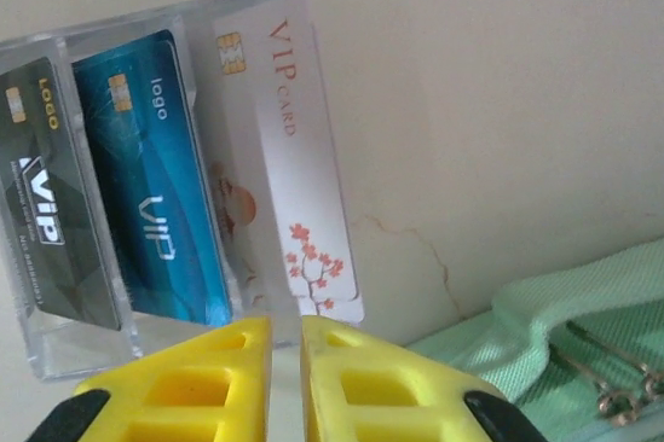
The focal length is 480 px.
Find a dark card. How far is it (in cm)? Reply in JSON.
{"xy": [35, 207], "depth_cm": 15.8}
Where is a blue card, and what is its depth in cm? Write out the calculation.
Pixel: (156, 195)
Endpoints: (121, 45), (182, 320)
Span in the image = sqrt((182 - 121)**2 + (320 - 45)**2) = 282 px
Real span ~ 8.6 cm
Depth = focal length * real span / span in the image = 480 * 8.6 / 282 = 14.6 cm
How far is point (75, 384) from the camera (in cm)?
19.2
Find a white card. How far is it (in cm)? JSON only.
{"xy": [301, 182], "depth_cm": 13.8}
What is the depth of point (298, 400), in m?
0.20
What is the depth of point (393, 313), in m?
0.21
